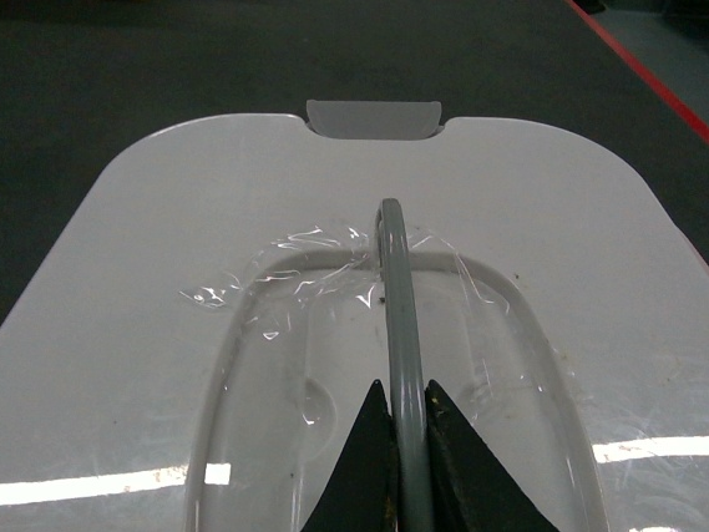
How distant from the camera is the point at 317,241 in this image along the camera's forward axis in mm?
173

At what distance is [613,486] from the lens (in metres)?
0.112

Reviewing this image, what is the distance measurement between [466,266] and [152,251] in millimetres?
104

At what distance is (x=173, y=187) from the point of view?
193 mm

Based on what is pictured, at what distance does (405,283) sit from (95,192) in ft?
0.466

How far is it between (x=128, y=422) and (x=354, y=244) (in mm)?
88

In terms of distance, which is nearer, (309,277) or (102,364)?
(102,364)

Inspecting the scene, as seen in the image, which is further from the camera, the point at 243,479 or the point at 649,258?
the point at 649,258

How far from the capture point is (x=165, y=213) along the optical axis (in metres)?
0.182

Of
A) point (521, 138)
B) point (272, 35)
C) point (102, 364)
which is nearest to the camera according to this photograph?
point (102, 364)

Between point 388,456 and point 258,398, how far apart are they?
0.066 meters

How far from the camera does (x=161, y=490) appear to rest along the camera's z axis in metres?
0.110

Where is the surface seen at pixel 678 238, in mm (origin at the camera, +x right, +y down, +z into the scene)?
(119, -10, 183)

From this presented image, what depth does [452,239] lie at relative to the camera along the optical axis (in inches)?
6.89

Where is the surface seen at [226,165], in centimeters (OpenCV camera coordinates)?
(-5.1, -4.0, 20.3)

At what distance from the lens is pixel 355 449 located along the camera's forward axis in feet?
0.255

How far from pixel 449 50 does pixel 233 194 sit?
2.279ft

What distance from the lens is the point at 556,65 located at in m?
0.740

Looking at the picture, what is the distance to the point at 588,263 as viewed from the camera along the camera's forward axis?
170mm

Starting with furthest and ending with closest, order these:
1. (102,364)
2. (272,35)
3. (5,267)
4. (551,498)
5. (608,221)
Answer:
(272,35), (5,267), (608,221), (102,364), (551,498)

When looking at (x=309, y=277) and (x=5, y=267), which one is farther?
(x=5, y=267)

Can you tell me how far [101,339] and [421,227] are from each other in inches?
4.25

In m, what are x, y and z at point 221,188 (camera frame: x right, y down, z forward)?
(-0.050, -0.029, 0.192)
